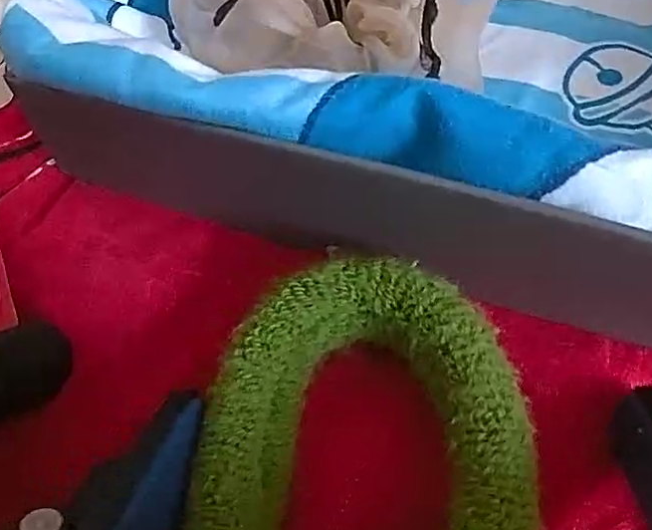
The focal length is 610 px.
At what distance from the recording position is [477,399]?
0.100 meters

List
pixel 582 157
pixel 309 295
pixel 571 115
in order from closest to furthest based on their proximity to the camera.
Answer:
pixel 582 157 < pixel 309 295 < pixel 571 115

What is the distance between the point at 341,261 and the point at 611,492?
6.9cm

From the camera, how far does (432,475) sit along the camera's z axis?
106mm

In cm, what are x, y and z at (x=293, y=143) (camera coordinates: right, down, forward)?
(-0.6, -2.3, 11.5)

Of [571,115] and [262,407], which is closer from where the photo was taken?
[262,407]

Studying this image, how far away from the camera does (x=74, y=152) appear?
161mm

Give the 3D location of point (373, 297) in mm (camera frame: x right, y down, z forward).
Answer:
(9, 6, 116)

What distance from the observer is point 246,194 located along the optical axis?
0.442 feet

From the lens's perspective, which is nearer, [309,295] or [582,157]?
[582,157]

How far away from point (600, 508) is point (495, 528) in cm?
2.5

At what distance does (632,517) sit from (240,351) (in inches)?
3.14

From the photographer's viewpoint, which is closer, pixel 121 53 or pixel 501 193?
pixel 501 193

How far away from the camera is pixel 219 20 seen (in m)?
0.140

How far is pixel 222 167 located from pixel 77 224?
0.197ft

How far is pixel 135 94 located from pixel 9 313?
68mm

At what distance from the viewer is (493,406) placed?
0.325ft

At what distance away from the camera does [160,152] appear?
5.38 inches

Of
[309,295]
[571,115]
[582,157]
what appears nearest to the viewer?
[582,157]

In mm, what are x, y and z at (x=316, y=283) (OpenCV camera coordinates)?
(-2, 4, 120)

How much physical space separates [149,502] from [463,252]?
2.87 inches

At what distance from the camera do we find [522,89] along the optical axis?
15.9cm

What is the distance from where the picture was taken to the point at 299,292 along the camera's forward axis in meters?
0.119
